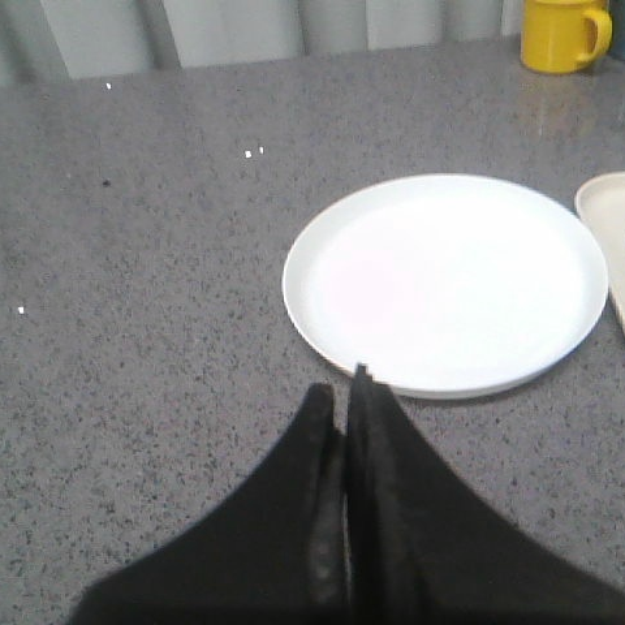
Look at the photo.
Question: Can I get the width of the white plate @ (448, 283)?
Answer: 18.0cm

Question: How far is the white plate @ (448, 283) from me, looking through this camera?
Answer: 38.9cm

